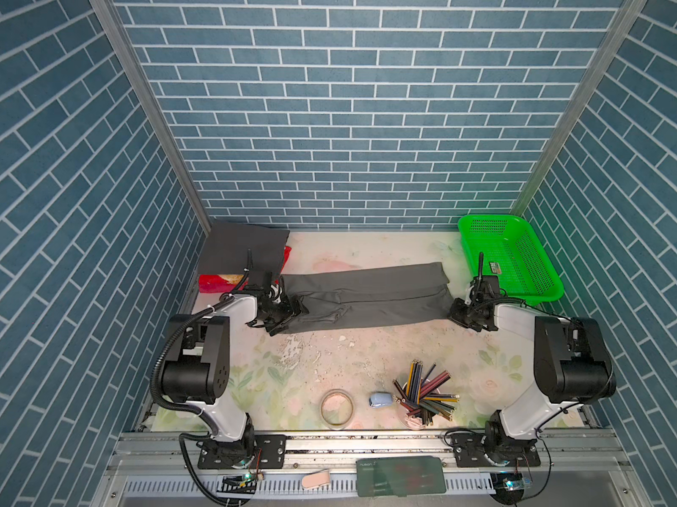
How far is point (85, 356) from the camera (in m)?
0.667
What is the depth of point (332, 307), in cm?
99.2
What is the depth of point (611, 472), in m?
0.739
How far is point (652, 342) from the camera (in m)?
0.680
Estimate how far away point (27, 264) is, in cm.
54.6
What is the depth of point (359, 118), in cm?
92.3
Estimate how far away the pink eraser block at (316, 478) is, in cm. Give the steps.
Real size ≈ 7.0 cm
Endpoints: (300, 482), (331, 475)
Size in the image = √((331 - 300)² + (482 - 475)²) = 32 px
Focal length ≈ 310 px
Distance from the camera = focal length · real size / size in the image = 310 · 7.0 / 32 = 67.8 cm
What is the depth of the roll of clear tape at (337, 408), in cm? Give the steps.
Real size ≈ 9.9 cm
Endpoints: (323, 394), (351, 422)
Size in the image = √((351 - 323)² + (422 - 394)²) = 40 px
Distance from the camera = focal length · real size / size in the image = 310 · 9.9 / 40 = 76.7 cm
